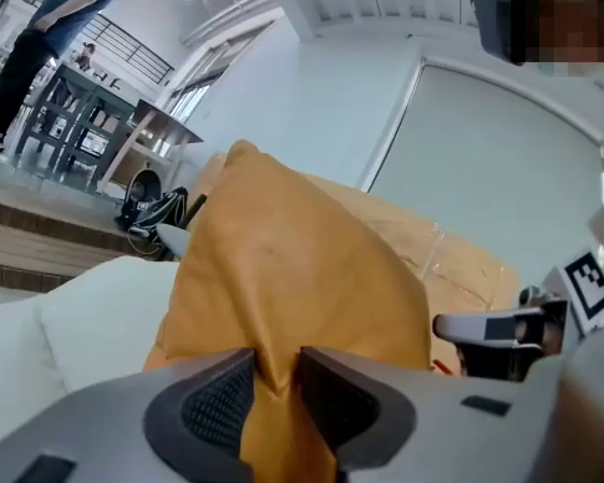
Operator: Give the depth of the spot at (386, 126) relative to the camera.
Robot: 997mm.
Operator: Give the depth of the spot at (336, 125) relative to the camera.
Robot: 1097mm.
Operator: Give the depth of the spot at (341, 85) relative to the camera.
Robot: 1178mm.
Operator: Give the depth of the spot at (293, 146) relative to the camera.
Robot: 1177mm.
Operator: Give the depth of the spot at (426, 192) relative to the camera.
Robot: 981mm.
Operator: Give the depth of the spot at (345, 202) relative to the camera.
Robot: 899mm.
